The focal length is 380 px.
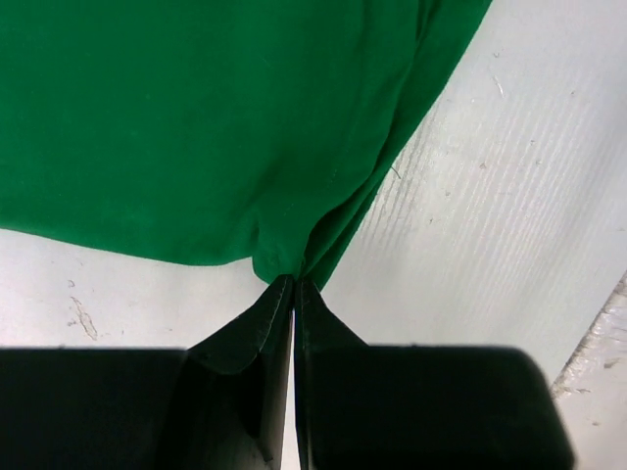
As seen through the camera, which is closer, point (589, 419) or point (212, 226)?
point (212, 226)

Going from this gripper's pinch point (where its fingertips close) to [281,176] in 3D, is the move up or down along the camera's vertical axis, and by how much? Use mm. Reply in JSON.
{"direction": "up", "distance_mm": 46}

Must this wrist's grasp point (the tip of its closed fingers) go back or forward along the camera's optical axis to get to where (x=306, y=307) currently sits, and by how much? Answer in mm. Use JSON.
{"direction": "back", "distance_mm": 43}

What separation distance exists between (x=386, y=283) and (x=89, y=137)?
0.520 feet

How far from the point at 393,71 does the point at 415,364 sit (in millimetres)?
150

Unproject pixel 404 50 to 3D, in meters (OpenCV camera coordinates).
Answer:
(0.039, -0.078, 0.155)

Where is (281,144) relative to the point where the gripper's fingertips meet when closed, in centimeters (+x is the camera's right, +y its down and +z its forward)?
(-0.7, -5.9, 1.8)

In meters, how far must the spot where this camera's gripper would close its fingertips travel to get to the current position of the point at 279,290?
0.025

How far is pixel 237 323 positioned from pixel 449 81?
5.51 inches

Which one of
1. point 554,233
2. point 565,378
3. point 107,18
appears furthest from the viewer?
point 565,378

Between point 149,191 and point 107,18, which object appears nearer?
point 107,18

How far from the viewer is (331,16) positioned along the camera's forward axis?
146 mm

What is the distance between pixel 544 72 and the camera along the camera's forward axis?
168mm

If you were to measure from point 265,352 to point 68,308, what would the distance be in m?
0.175

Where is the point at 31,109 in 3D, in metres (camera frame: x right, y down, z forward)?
(-0.117, -0.055, 0.159)

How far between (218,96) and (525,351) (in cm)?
22.5

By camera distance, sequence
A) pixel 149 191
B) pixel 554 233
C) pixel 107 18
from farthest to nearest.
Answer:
pixel 554 233 → pixel 149 191 → pixel 107 18

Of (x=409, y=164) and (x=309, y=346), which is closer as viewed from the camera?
(x=309, y=346)

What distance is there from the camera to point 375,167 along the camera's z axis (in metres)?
0.173

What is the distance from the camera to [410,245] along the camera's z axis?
0.651 ft

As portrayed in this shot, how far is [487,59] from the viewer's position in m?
0.164

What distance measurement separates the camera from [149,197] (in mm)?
177

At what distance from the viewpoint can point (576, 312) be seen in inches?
8.75

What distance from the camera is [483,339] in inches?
8.91

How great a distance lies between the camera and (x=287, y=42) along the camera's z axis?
149mm

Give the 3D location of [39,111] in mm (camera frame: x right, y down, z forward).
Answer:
(-114, -55, 159)

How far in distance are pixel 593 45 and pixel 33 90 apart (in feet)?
0.781
